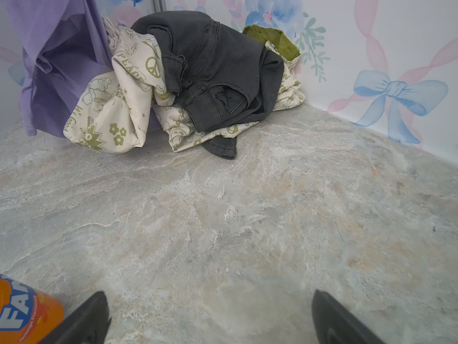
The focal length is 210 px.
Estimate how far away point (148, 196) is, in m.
0.380
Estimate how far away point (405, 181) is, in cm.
37.8
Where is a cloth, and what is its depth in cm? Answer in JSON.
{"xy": [55, 21], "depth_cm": 28.0}
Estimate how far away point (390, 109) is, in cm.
44.1
